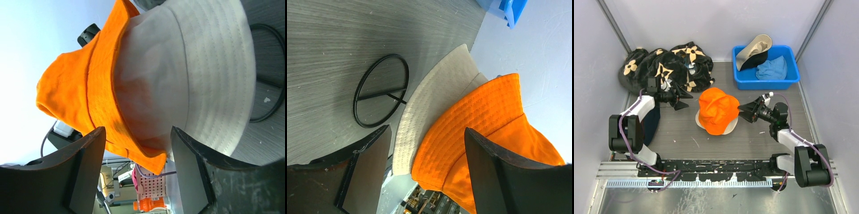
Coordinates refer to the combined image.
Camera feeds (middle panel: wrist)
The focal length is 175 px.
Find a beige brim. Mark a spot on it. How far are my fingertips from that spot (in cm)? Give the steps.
Where the fingertips would meet: at (427, 127), depth ~ 14.9 cm
Beige brim: at (434, 102), depth ~ 21.3 cm
Forward = object depth - fingertip depth = 21.3 - 14.9 = 6.4 cm
Right of the fingertips ~ 0.8 cm
Down from the fingertips ~ -2.3 cm
Distance = sqrt(forward**2 + right**2 + down**2) = sqrt(6.4**2 + 0.8**2 + (-2.3)**2) = 6.8 cm
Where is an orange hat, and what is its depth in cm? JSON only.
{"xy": [487, 129], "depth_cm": 20.5}
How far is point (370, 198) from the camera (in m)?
0.097
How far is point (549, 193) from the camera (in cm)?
4.9
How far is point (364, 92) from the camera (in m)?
0.269
